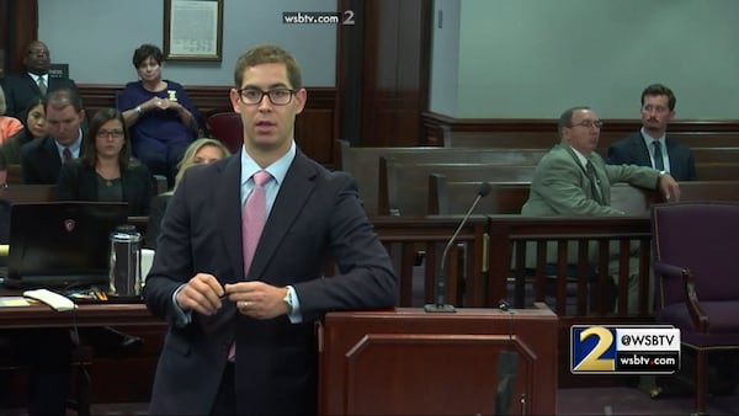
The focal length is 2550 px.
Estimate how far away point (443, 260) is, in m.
5.187
